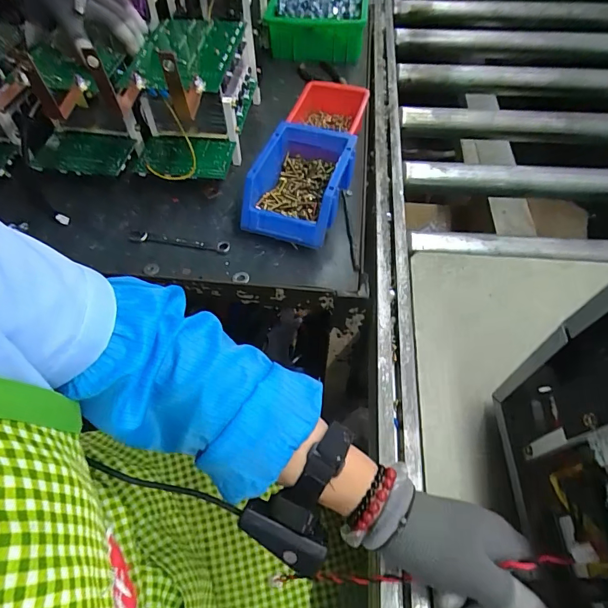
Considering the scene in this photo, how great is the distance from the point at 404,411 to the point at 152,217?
39.9 cm

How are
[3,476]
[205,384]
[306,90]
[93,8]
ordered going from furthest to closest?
[306,90] → [93,8] → [205,384] → [3,476]

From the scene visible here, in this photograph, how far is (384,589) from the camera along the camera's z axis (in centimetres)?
33.6

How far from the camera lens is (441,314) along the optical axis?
48.0 centimetres

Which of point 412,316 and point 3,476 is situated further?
point 412,316

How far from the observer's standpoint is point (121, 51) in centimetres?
53.5

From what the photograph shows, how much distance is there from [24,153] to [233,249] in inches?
13.23

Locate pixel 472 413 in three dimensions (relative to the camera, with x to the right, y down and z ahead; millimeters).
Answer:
(165, 108, 412)

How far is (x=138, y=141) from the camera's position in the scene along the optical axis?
59.2cm

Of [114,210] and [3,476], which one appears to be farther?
[114,210]

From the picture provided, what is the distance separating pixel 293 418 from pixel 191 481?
263mm

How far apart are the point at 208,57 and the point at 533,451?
1.855 ft

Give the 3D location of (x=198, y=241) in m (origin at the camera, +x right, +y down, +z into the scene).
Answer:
(-0.134, -0.080, 0.531)

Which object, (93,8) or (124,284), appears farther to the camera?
(93,8)

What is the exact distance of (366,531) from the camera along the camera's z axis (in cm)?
31.0

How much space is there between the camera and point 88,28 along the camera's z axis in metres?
0.517

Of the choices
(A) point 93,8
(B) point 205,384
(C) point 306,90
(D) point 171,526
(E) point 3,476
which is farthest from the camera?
(C) point 306,90

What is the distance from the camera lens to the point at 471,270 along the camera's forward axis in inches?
20.30

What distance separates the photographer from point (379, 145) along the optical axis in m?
0.657

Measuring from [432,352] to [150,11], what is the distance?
0.591 metres

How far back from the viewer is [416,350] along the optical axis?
46.1 cm

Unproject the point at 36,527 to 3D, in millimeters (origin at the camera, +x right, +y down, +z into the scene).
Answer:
(-117, 97, 183)

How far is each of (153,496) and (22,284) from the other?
29.5cm
